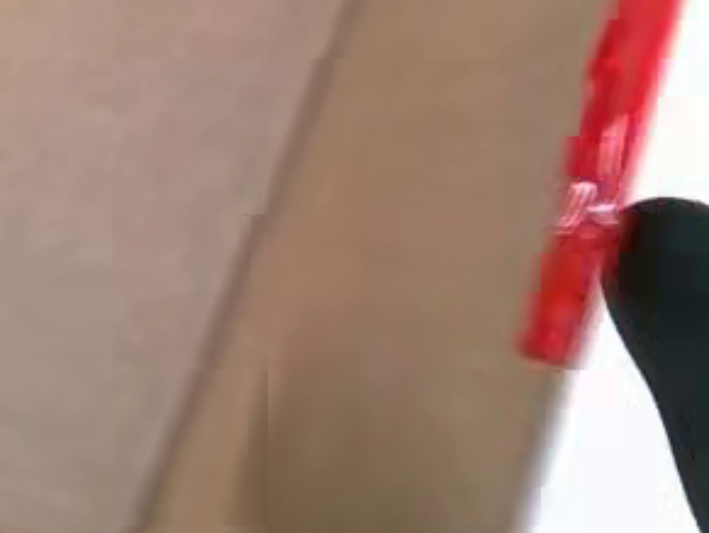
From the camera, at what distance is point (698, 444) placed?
8.8 centimetres

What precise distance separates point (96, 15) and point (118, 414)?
0.270 feet

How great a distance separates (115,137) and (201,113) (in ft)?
0.059

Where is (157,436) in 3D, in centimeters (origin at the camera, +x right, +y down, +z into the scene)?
(-3.5, 3.0, 16.9)

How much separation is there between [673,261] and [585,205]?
0.010 m

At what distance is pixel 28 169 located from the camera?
0.186 meters

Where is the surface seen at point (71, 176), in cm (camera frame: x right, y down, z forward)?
(-5.6, -1.8, 18.5)

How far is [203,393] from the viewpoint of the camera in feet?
0.559

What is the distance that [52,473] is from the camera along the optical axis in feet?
0.562

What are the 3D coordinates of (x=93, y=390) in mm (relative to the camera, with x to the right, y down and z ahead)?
(-48, 23, 174)

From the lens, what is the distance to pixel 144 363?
6.85 inches

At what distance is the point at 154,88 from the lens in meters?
0.188

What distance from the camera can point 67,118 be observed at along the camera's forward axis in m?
0.188

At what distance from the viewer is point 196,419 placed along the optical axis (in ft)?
0.556

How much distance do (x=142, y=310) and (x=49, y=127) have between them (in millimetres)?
44

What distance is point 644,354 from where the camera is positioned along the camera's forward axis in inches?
3.72

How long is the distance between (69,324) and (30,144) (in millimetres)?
38
